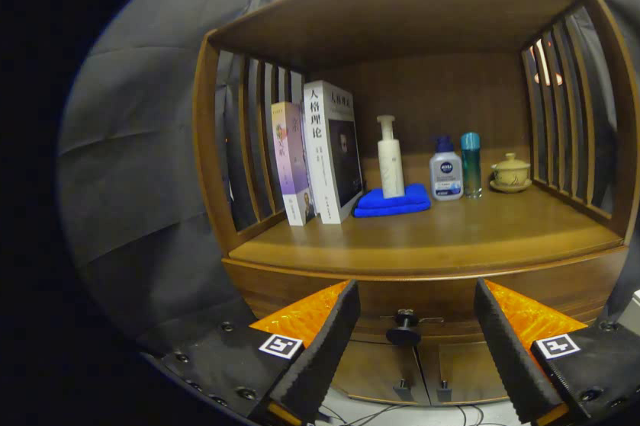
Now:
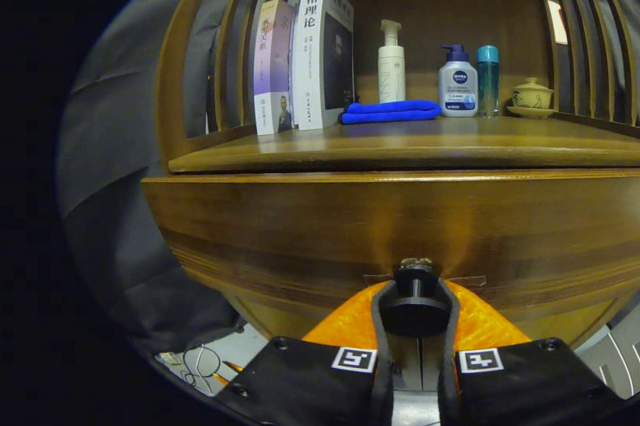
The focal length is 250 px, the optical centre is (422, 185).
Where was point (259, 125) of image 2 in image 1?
[290, 218]
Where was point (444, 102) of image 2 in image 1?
[434, 190]
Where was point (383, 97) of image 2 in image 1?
[385, 188]
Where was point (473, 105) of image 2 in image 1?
[459, 190]
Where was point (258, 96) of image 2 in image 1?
[286, 196]
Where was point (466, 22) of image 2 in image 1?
[453, 101]
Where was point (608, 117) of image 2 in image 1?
[572, 192]
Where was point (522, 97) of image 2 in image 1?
[501, 177]
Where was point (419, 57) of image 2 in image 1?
[413, 138]
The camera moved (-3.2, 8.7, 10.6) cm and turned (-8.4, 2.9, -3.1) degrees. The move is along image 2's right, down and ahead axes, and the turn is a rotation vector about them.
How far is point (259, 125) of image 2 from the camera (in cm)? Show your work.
Match in image 1: (290, 218)
Lens distortion: too large to triangulate
Depth ≈ 27.7 cm
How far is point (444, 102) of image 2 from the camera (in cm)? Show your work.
Match in image 1: (434, 190)
Lens distortion: too large to triangulate
Depth ≈ 36.7 cm
